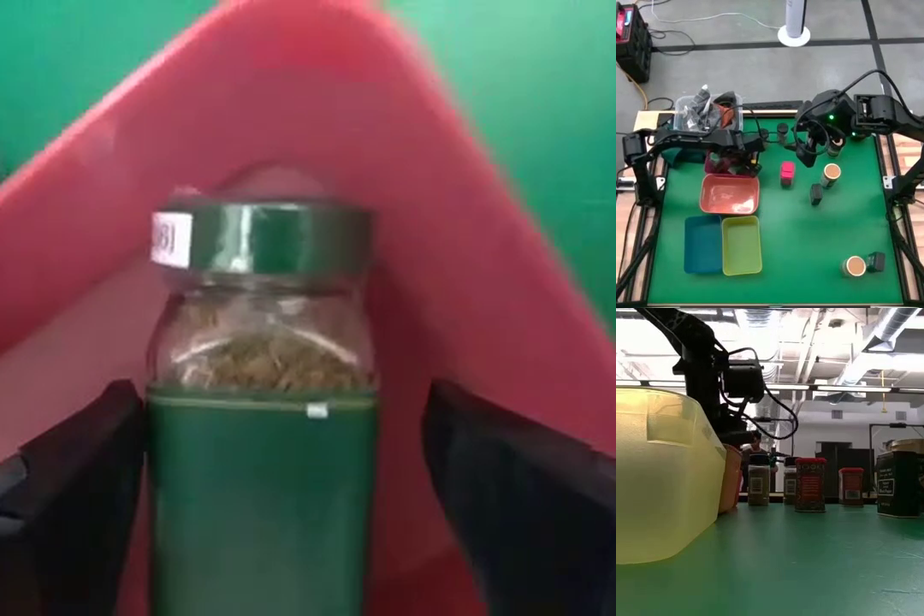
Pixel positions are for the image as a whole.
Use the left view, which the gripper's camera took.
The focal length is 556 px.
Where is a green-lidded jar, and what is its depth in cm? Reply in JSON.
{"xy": [262, 411], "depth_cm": 8.6}
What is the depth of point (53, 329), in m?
0.14
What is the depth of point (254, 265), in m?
0.09
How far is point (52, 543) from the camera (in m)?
0.06
